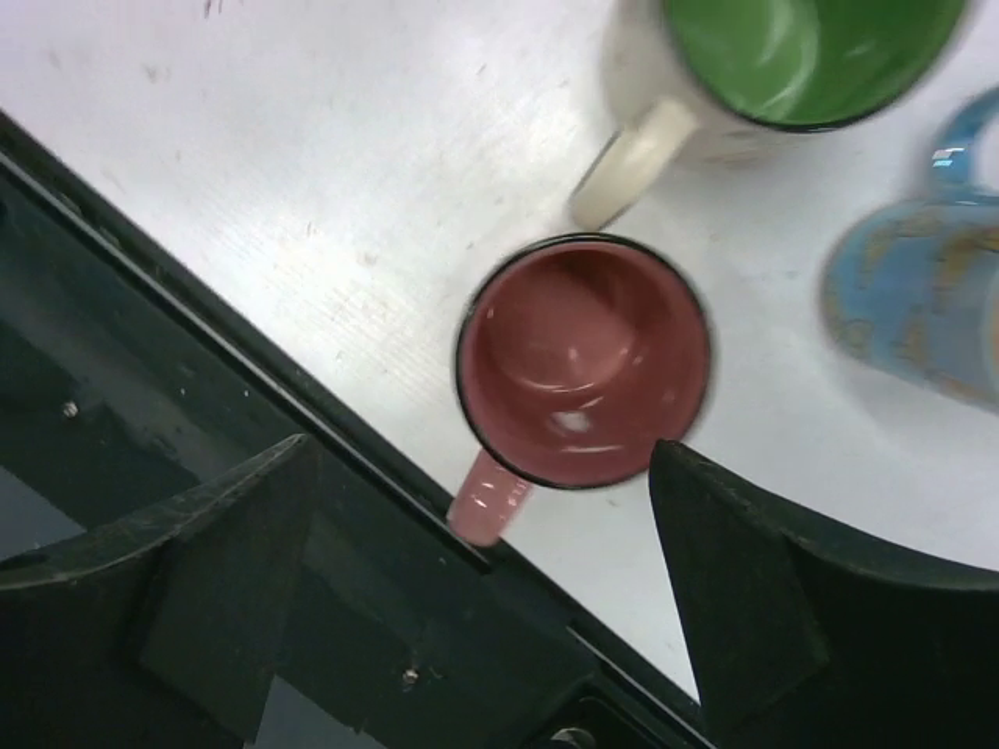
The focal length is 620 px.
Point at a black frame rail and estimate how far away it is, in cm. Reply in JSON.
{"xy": [234, 359], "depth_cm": 33.0}
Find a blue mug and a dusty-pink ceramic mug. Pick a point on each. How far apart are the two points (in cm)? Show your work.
Blue mug: pixel (921, 297), depth ≈ 23.0 cm
Dusty-pink ceramic mug: pixel (583, 364), depth ≈ 30.0 cm
Offset across the image ≈ 12.1 cm
Depth offset = 30.0 - 23.0 = 7.0 cm
Straight-line distance = √(offset across the image² + depth offset²) = √(12.1² + 7.0²) = 14.0 cm
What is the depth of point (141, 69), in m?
0.299
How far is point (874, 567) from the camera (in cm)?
7.0
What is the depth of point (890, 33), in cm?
21.4
